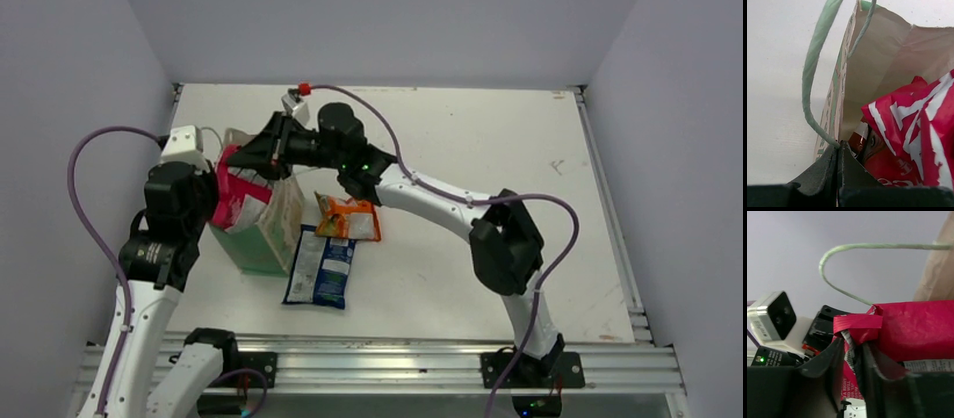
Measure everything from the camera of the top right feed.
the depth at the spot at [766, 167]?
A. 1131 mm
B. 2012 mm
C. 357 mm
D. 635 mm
C
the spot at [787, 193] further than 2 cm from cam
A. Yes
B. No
A
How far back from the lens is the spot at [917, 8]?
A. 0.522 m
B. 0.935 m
A
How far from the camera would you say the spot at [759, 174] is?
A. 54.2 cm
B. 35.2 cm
B
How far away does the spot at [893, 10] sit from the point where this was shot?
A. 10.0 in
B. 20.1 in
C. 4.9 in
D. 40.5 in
B
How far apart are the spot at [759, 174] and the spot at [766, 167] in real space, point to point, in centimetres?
1.6 cm
